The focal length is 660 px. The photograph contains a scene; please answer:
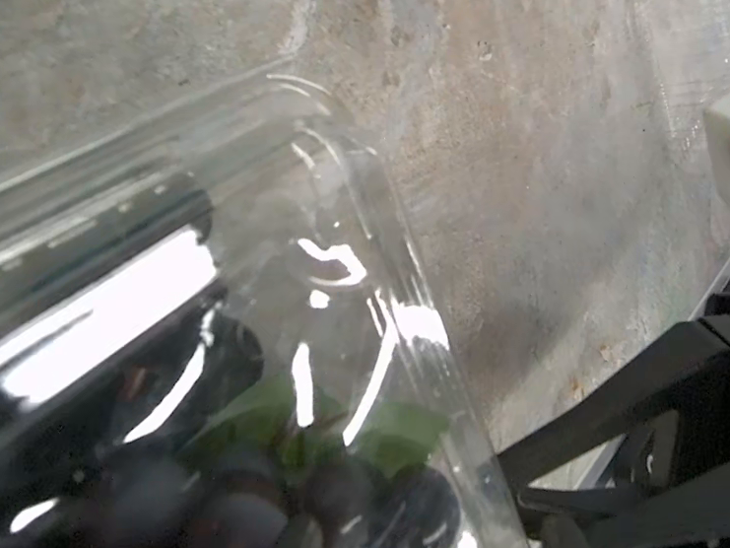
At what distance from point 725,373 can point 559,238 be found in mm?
122

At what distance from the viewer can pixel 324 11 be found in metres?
0.190

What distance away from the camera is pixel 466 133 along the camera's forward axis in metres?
0.236

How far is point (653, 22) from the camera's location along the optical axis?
34.3 cm

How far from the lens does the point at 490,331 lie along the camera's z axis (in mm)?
251

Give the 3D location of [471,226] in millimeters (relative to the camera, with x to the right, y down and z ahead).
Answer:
(40, -17, 241)

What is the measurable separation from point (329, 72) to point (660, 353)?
11.9 centimetres

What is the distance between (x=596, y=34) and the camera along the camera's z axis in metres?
0.298

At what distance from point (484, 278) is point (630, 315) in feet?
0.412

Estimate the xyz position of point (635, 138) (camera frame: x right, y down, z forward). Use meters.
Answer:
(0.143, -0.067, 0.329)

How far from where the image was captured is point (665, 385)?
0.164 m

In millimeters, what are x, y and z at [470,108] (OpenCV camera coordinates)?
(40, -58, 238)

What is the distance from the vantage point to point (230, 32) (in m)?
0.170

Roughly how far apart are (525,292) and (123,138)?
0.167 meters

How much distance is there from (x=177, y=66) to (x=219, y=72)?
0.011 metres

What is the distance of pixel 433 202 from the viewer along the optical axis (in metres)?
0.227

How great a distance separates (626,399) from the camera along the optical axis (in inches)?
6.48
